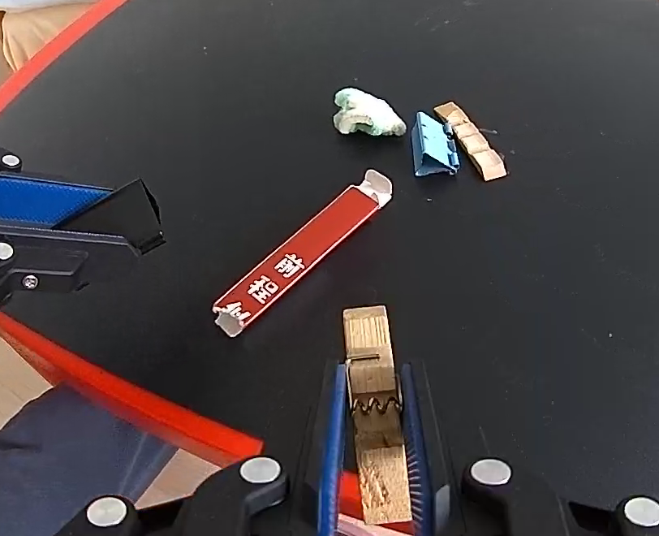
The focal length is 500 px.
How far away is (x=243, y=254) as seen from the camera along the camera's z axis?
0.217 m

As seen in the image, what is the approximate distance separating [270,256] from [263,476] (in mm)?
126

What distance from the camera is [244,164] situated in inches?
9.93

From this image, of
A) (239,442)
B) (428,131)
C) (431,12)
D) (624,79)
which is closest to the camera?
(239,442)

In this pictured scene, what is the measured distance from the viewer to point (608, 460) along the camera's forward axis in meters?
0.144

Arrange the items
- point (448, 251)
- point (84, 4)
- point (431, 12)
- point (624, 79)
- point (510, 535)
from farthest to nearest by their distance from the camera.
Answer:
point (84, 4) > point (431, 12) > point (624, 79) > point (448, 251) > point (510, 535)

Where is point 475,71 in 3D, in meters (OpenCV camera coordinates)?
(0.088, -0.120, 0.278)

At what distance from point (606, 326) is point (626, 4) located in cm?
32.4

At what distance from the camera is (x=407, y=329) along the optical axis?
18.6 cm

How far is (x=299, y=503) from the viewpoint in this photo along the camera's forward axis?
0.244ft

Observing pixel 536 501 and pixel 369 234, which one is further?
pixel 369 234

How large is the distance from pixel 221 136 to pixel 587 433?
23.2 cm

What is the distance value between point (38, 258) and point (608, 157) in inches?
10.01

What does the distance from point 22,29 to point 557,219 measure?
1078 mm

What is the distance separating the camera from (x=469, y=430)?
15.9cm

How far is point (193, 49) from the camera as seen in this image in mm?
337

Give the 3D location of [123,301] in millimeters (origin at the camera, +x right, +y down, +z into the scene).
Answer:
(-92, 15, 211)

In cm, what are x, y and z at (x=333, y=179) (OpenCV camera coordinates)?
(0.2, -4.2, 23.7)

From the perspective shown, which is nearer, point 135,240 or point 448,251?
point 135,240

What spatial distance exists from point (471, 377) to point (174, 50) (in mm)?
315

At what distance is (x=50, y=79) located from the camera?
0.354 metres

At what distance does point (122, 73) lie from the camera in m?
0.334

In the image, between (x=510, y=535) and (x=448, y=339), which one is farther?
(x=448, y=339)
